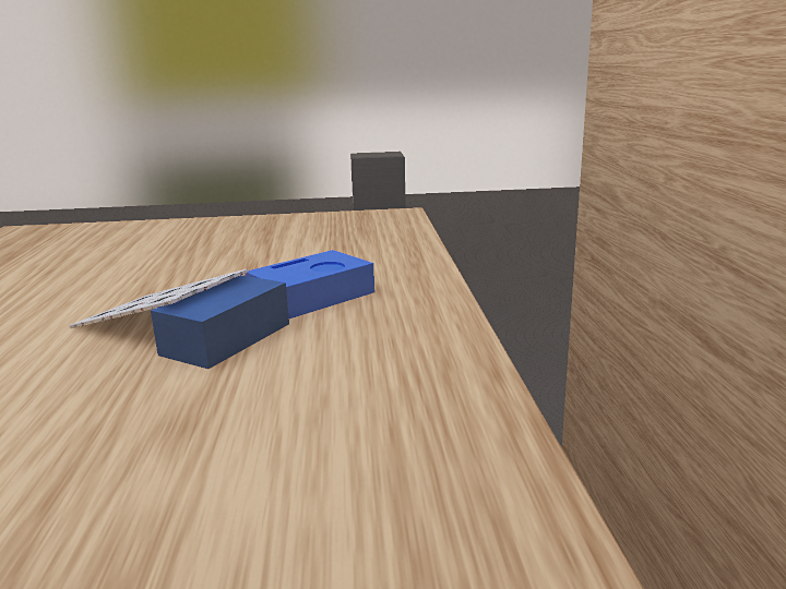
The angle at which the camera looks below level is 20 deg.
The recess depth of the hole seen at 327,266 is 3 millimetres.
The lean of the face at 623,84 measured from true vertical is 0 deg.
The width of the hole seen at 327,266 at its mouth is 42 millimetres.
